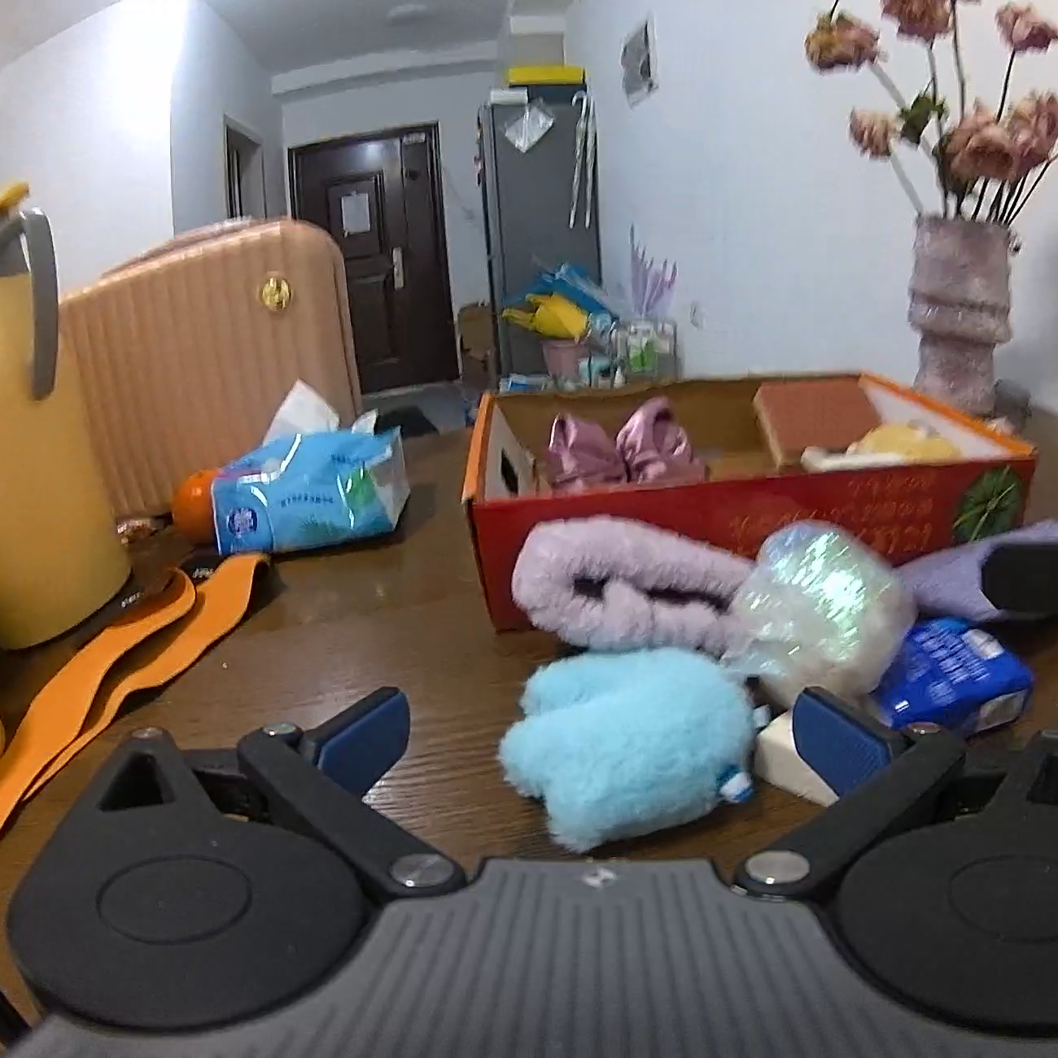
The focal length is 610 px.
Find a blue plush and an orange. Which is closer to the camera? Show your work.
Blue plush: pixel (626, 744), depth: about 18.1 cm
Orange: pixel (191, 509), depth: about 39.2 cm
Depths: 18.1 < 39.2
Closer: blue plush
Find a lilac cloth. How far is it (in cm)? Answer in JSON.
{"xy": [942, 582], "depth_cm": 25.1}
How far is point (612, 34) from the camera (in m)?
1.988
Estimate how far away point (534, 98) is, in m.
2.459
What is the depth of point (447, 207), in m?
4.015
